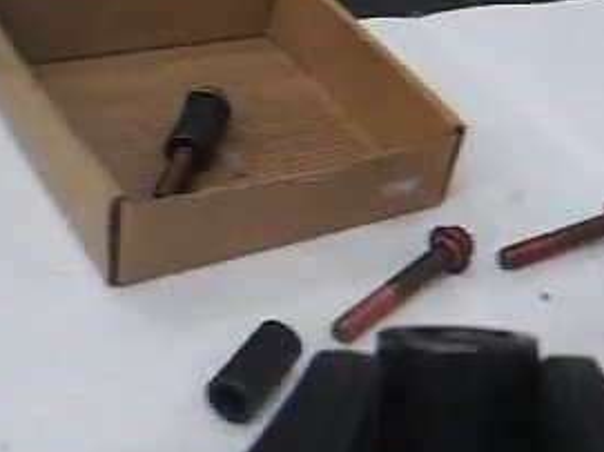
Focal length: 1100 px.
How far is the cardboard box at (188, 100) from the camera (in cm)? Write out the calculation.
Actual size ≈ 15.8 cm
Edges: (21, 142), (387, 51)
Size in pixels = √((387 - 21)² + (142 - 51)²) = 377 px
Distance from the camera = focal length × actual size / size in pixels = 1100 × 15.8 / 377 = 46.1 cm
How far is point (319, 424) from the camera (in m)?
0.10
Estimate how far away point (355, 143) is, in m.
0.50
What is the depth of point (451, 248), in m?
0.43
